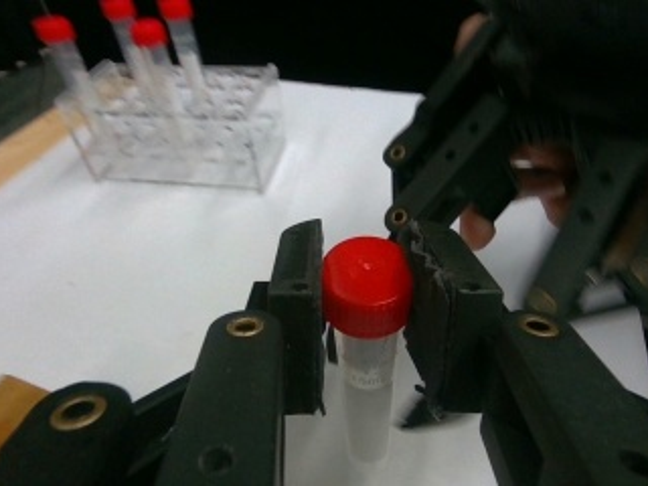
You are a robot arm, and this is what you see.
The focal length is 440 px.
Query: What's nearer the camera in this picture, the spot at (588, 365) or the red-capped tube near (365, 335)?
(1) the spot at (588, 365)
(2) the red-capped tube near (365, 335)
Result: (1)
